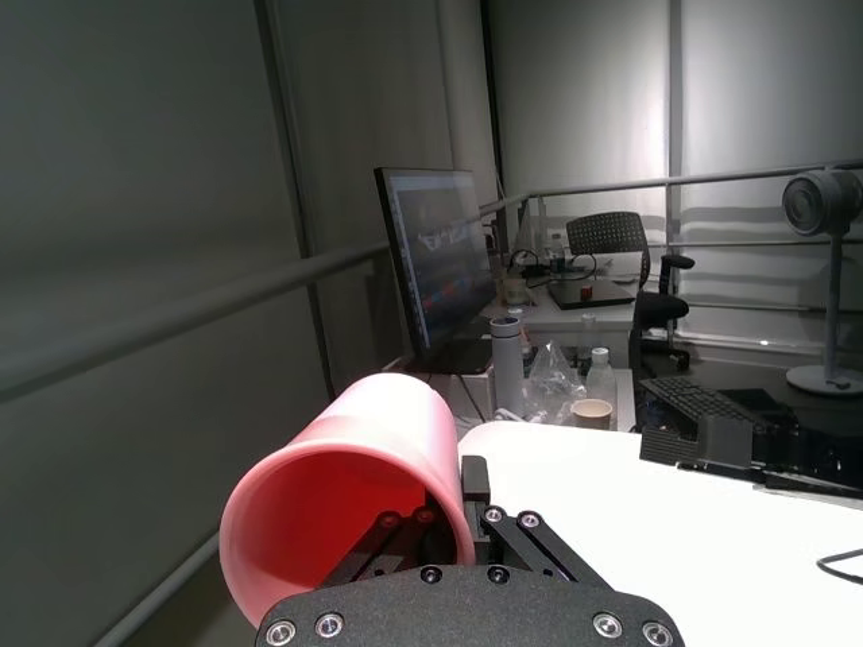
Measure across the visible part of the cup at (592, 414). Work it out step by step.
Physical size ≈ 6.5 cm
Edges: (573, 414), (610, 414)
Size in the image = 610 - 573 = 37 px
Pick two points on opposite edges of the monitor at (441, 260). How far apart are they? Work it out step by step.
Physical size ≈ 35.9 cm
Edges: (422, 170), (457, 329)
Size in the image = √((457 - 422)² + (329 - 170)²) = 163 px
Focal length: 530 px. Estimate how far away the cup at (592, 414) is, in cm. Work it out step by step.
Depth = focal length · physical size / size in the image = 530 · 6.5 / 37 = 93.1 cm
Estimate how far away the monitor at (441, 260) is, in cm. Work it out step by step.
Depth = focal length · physical size / size in the image = 530 · 35.9 / 163 = 116.7 cm
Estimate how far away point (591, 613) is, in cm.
9.9
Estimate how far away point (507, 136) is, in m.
3.145
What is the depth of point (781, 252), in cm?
266.1
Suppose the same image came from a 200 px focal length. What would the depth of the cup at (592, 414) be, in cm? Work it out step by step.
Depth = focal length · physical size / size in the image = 200 · 6.5 / 37 = 35.1 cm
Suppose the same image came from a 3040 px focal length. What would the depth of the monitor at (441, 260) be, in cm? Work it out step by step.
Depth = focal length · physical size / size in the image = 3040 · 35.9 / 163 = 669.5 cm
